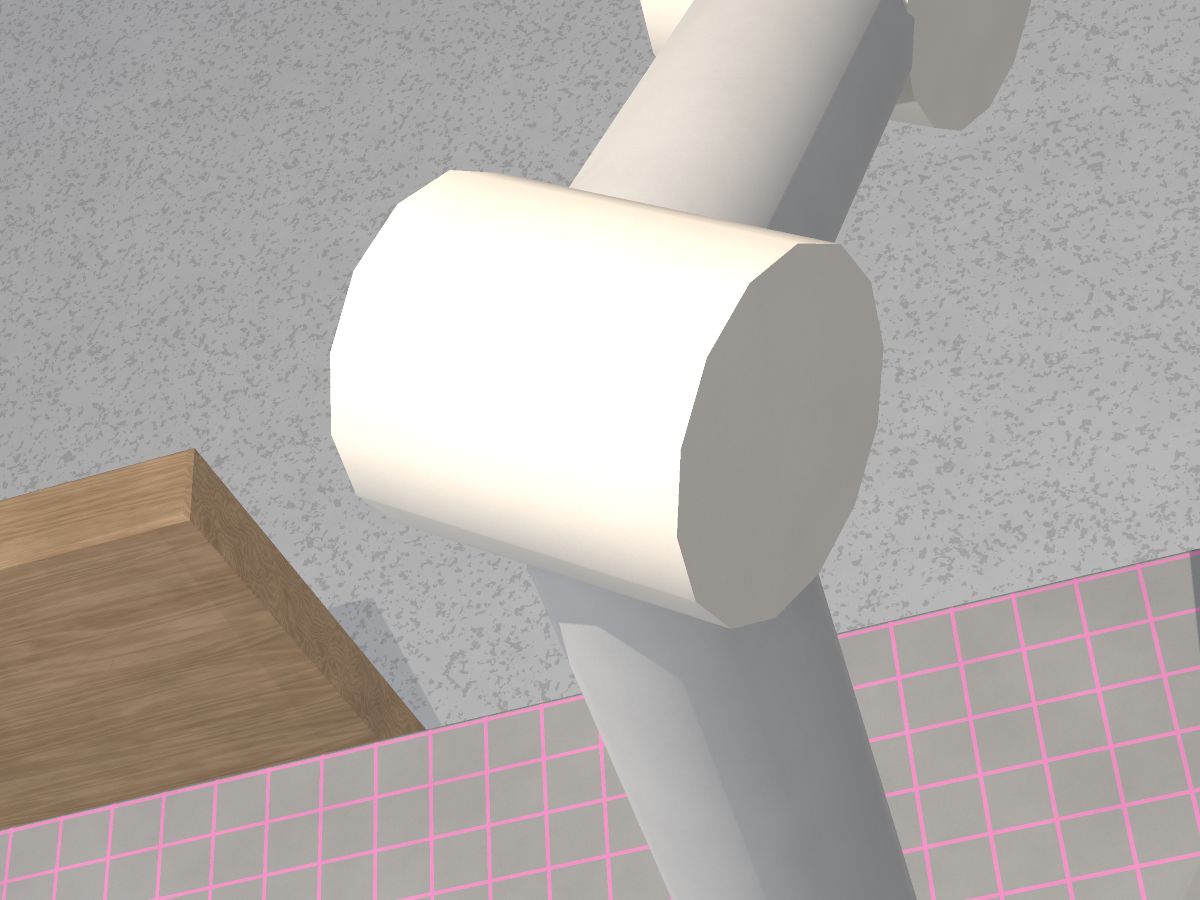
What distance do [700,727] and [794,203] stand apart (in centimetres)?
12.5

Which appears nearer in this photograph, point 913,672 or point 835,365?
point 835,365

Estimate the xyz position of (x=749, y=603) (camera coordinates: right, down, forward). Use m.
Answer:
(0.032, 0.032, 0.495)

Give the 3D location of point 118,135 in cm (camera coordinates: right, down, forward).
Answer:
(-59.7, -39.0, 289.9)

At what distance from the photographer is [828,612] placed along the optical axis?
0.576 metres

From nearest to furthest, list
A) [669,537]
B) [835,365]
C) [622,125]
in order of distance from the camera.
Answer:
1. [669,537]
2. [835,365]
3. [622,125]

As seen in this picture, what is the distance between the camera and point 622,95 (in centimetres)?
263.2

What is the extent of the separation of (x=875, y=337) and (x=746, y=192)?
0.049 metres

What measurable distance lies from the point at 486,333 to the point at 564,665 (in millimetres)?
1740

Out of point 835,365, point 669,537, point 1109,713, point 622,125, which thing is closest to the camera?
point 669,537

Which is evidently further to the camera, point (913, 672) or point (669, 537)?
point (913, 672)

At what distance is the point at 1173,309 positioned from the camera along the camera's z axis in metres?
2.207

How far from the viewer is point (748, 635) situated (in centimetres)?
53.4

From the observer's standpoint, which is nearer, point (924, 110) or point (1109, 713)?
point (924, 110)

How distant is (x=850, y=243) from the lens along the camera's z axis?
7.844 ft

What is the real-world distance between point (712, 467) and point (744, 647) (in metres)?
0.079

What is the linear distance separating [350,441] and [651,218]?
0.268 ft

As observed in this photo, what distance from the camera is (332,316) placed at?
101.83 inches

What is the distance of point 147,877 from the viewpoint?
1.041 meters

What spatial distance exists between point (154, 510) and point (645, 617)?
1.229 m

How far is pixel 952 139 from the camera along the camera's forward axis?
2.425 metres

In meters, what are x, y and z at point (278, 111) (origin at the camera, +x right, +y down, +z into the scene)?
(-0.388, -0.408, 2.821)

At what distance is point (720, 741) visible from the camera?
1.819 feet
